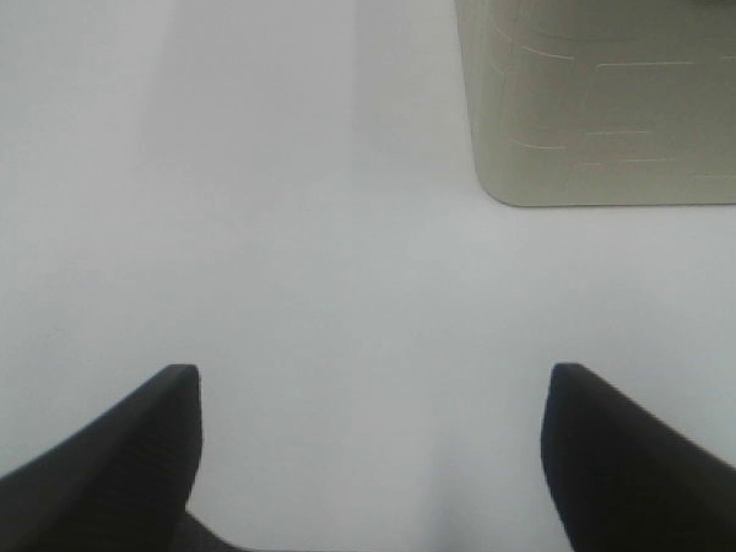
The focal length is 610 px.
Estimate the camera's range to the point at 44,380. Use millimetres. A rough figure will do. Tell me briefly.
352 mm from the camera.

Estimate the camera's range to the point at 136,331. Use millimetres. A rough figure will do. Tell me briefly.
366 mm from the camera.

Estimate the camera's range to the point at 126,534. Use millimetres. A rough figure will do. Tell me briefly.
89 mm from the camera.

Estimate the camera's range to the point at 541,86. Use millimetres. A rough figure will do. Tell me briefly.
311 mm from the camera.

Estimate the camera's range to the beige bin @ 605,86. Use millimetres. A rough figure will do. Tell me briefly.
307 mm from the camera.

